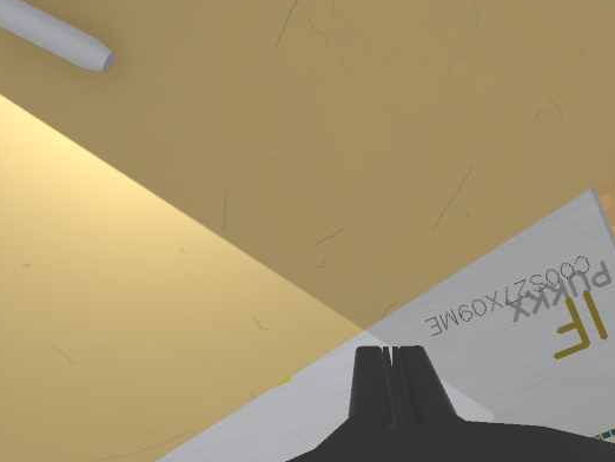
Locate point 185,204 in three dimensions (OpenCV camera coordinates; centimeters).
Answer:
(-4.4, -1.0, 23.7)

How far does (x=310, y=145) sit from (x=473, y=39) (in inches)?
2.58

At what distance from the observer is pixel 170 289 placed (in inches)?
9.60

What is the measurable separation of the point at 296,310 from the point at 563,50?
0.425 ft

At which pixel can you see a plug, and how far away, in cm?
[39,27], 21.8 cm

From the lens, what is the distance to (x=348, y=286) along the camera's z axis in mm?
236

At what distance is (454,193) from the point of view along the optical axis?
0.226 metres

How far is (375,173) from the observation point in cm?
22.7

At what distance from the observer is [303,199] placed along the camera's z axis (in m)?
0.232

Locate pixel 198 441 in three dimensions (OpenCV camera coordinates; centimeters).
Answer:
(-4.2, 8.1, 25.6)

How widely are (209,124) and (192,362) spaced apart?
89 millimetres

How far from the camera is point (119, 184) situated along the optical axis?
0.238m

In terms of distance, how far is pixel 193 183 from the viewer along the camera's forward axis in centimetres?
23.5

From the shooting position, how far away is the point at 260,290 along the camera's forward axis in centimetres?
24.0
